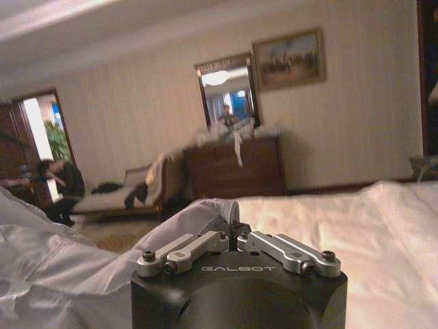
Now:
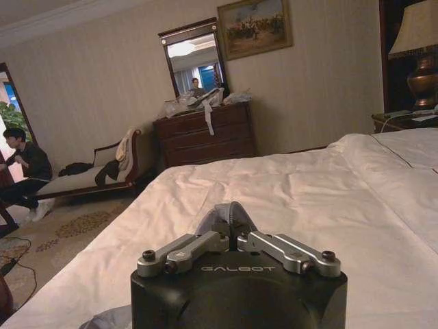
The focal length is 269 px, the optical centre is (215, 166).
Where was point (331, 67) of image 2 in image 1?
[366, 103]
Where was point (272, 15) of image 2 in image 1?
[306, 51]
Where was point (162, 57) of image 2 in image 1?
[196, 86]
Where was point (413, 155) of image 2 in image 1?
out of view
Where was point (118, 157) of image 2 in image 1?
[148, 181]
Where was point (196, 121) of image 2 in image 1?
[226, 151]
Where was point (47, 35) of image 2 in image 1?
[94, 64]
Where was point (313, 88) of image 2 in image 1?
[346, 123]
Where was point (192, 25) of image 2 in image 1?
[227, 57]
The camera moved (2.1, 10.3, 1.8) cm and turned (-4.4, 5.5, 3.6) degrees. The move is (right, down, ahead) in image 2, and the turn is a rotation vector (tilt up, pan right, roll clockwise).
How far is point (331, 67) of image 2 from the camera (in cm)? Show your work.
Same point in image 1: (366, 103)
Lens distortion: small
Without the rotation = (366, 103) rotated by (4.4, -5.5, -3.6) degrees = (332, 76)
Disparity in y = 76 − 67 = 9 px, too small to triangulate
Depth by eye ≈ 323.7 cm
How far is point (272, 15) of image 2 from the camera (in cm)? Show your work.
Same point in image 1: (306, 51)
Lens distortion: small
Without the rotation = (306, 51) rotated by (4.4, -5.5, -3.6) degrees = (273, 24)
Disparity in y = 24 − 15 = 9 px, too small to triangulate
Depth by eye ≈ 315.6 cm
